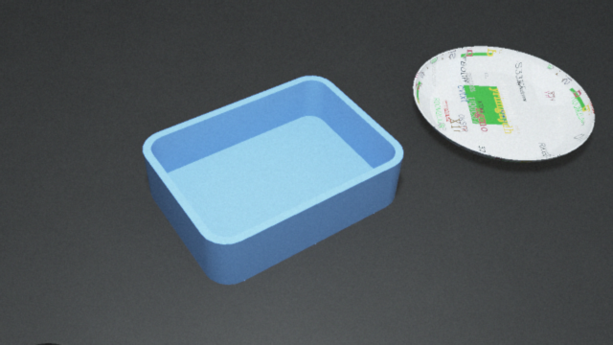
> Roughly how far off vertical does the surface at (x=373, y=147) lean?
0°
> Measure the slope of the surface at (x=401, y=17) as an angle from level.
0°
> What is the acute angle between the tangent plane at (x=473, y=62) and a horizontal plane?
39°
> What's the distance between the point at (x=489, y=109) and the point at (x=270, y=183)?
8.9 inches
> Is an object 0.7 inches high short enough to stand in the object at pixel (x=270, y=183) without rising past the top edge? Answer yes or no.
yes
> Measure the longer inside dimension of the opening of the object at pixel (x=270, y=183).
6.3 inches
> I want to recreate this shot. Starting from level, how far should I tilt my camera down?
45°
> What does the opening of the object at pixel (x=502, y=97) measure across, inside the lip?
6.3 inches
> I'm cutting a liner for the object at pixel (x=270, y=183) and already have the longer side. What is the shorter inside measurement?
4.6 inches
